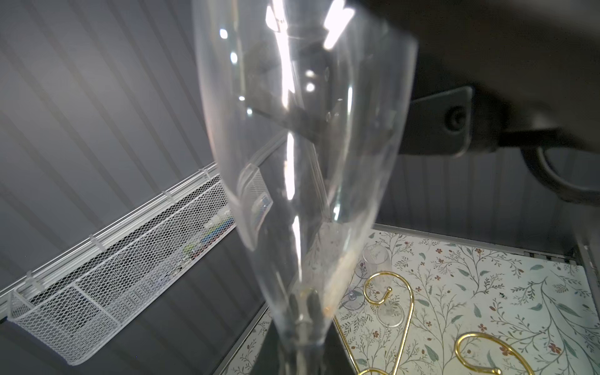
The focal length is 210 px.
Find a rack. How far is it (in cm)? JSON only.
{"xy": [76, 311], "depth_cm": 30.5}
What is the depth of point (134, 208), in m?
0.448
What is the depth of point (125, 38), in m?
0.419
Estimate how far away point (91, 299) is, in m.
0.315
